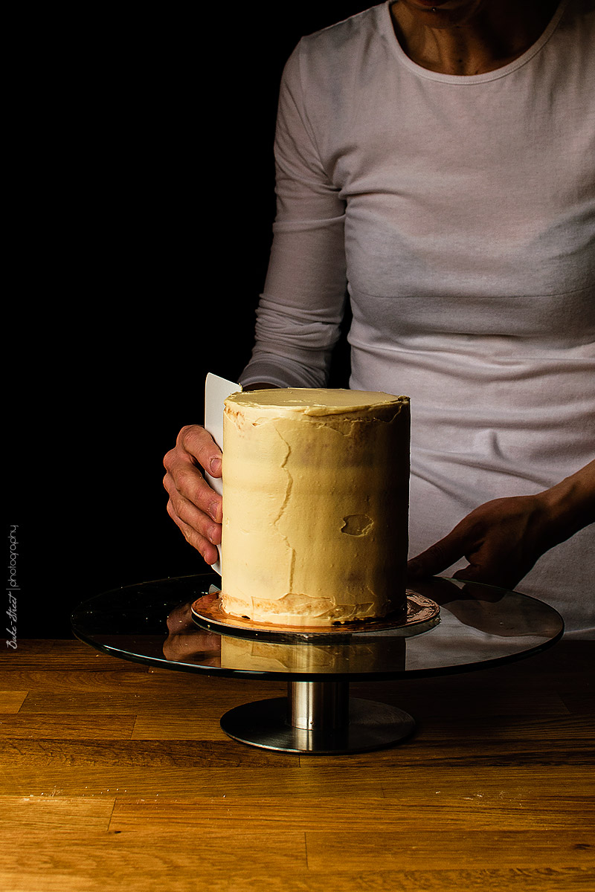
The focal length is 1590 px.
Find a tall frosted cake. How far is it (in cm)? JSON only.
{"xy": [314, 505], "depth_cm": 119.6}
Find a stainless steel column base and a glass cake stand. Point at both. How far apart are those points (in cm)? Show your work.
Stainless steel column base: pixel (317, 721), depth ≈ 124.1 cm
Glass cake stand: pixel (317, 655), depth ≈ 112.8 cm
Gap across the image ≈ 6.7 cm
Depth gap = 124.1 - 112.8 = 11.3 cm
Straight-line distance = √(gap across the image² + depth gap²) = √(6.7² + 11.3²) = 13.1 cm
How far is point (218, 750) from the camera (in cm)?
122.1
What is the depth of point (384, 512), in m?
1.217
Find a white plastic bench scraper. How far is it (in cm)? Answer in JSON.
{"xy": [215, 427], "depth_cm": 139.5}
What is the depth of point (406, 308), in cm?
170.8
